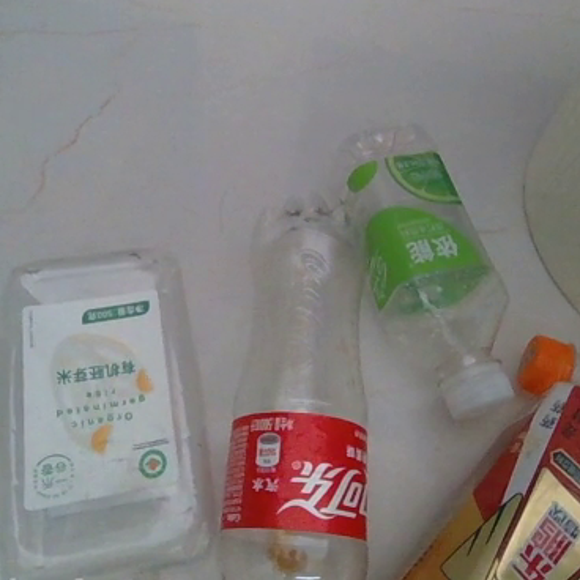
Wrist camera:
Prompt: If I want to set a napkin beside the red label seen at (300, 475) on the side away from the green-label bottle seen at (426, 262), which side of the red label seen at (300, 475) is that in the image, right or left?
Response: left

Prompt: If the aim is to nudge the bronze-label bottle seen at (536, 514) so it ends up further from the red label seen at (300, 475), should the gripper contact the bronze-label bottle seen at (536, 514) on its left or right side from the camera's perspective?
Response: left

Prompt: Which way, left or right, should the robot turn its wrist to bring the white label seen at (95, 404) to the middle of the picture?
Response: left

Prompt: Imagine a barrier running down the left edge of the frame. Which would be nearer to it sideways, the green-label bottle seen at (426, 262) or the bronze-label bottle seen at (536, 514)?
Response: the green-label bottle

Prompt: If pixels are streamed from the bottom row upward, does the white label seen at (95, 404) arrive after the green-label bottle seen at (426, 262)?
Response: no

